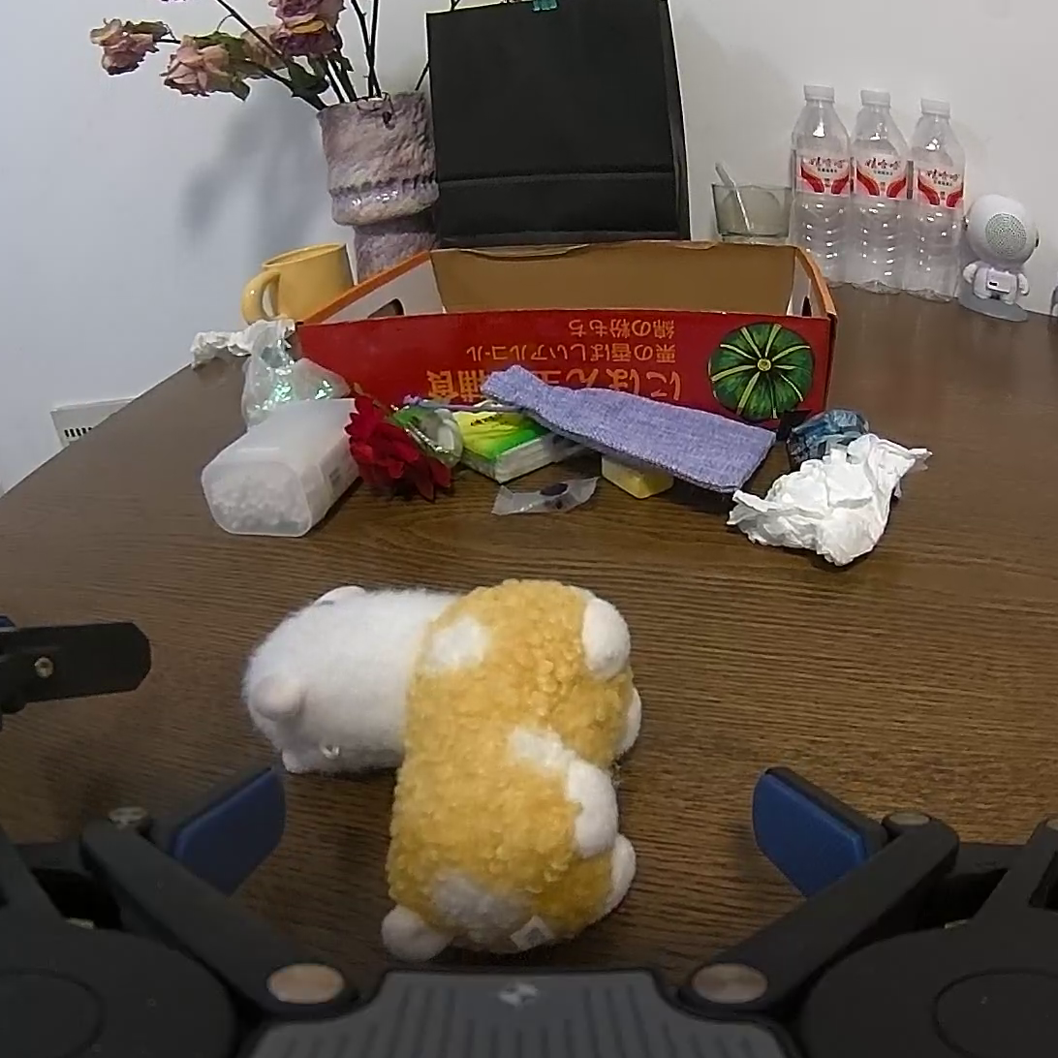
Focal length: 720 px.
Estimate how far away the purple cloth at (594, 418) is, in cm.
35.9
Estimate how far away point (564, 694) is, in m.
0.174
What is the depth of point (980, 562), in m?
0.276
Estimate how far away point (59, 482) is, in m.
0.476
